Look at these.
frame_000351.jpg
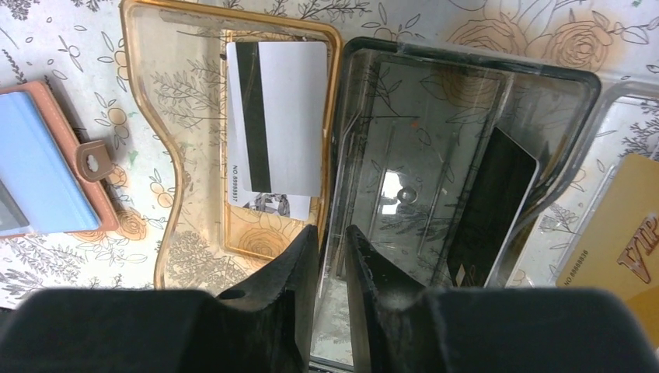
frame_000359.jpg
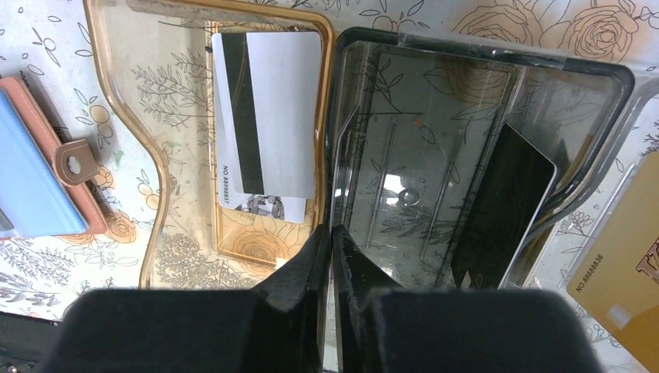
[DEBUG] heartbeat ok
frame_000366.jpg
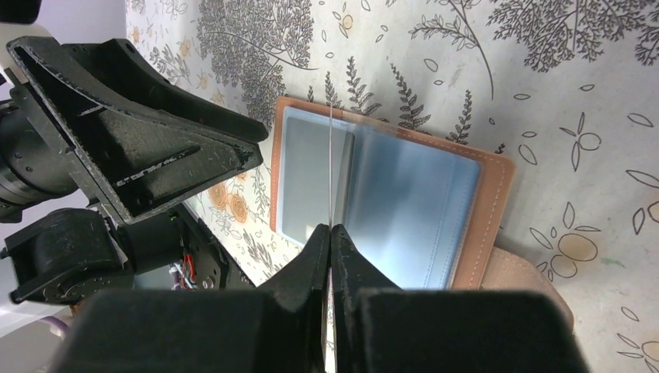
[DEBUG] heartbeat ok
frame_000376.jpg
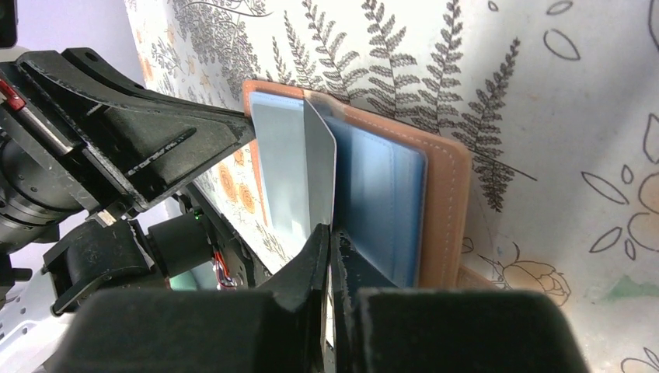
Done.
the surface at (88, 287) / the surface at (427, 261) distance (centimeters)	31.2
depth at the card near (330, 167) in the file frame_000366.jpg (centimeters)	20.0
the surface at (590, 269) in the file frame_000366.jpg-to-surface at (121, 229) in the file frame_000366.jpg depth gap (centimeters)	22.9
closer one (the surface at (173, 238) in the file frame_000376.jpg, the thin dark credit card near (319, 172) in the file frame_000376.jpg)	thin dark credit card near (319, 172) in the file frame_000376.jpg
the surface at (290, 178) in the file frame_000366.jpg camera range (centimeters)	22.7
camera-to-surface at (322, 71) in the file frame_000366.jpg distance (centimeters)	20.7
